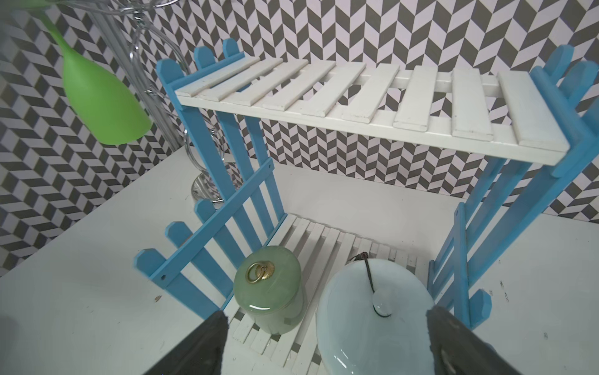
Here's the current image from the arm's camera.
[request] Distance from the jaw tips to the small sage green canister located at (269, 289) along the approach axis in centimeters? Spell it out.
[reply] Eleven centimetres
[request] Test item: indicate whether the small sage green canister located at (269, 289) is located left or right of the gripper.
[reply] Left
